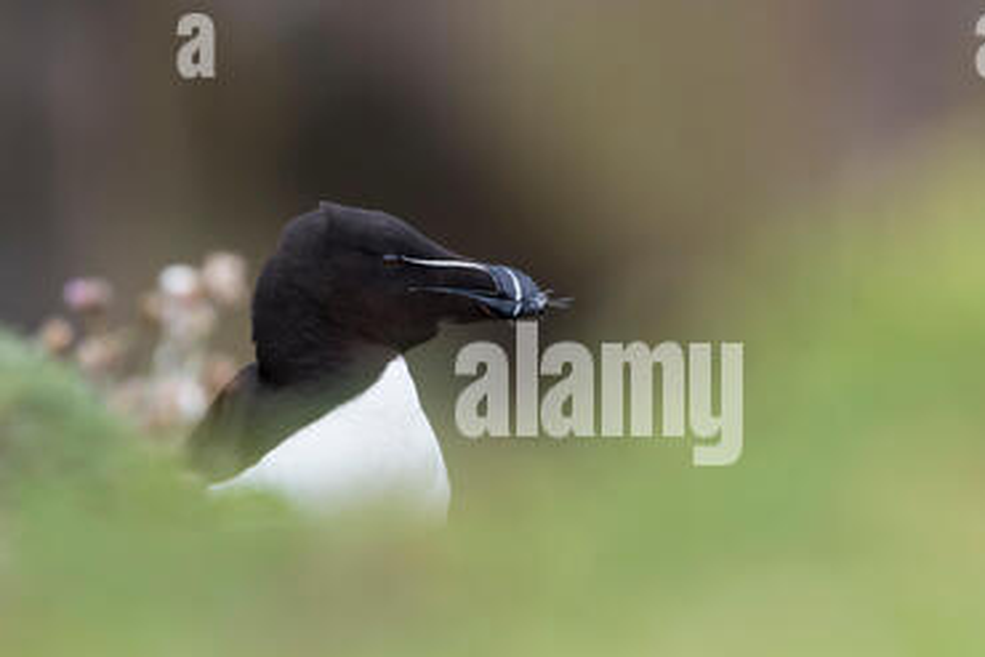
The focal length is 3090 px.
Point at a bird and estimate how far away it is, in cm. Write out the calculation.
Position in the image: (350, 365)
Opposite edges: (267, 490), (432, 240)
Size in the image = sqrt((432 - 267)**2 + (490 - 240)**2) = 300 px
Physical size ~ 10.2 cm
Distance from the camera = focal length * physical size / size in the image = 3090 * 10.2 / 300 = 105.1 cm
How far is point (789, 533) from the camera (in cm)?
60.9
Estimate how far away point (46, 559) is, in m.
0.599
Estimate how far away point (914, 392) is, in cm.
64.7
